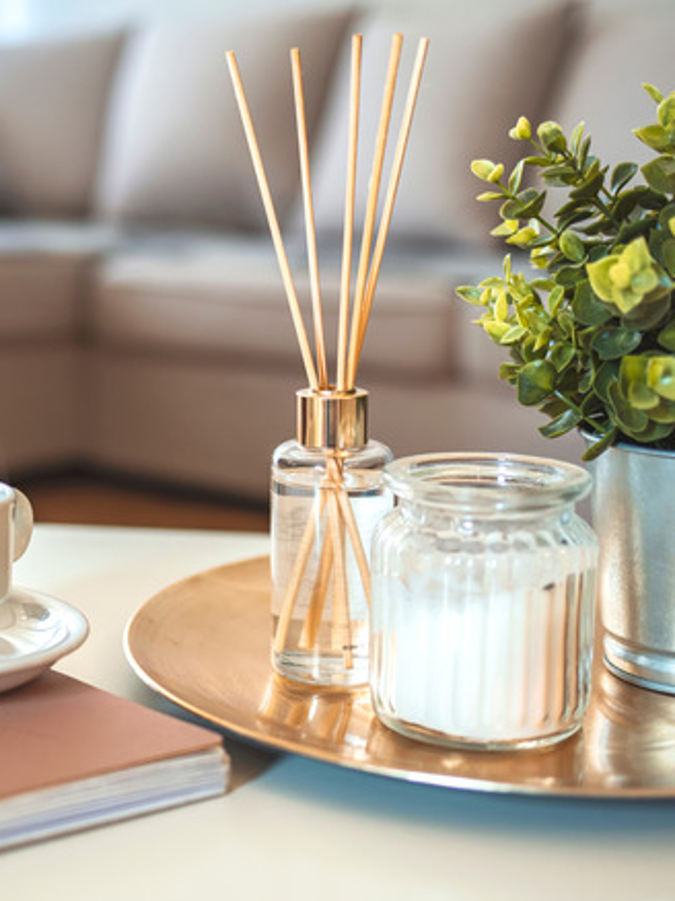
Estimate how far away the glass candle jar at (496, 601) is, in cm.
61.0
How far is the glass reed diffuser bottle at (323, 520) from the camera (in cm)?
72.1
